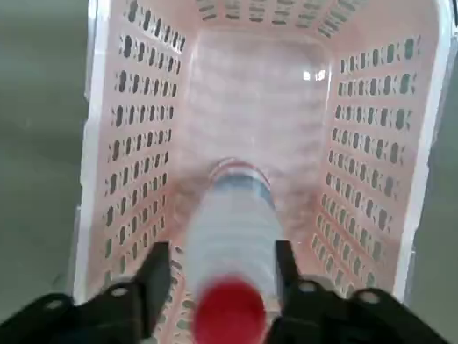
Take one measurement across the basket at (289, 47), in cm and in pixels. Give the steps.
Actual span ≈ 19.0 cm
Edges: (87, 121), (432, 141)
Span in pixels = √((432 - 87)² + (141 - 121)²) = 346 px
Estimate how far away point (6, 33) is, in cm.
35.9
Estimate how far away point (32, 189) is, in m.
0.373
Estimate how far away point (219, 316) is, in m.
0.129
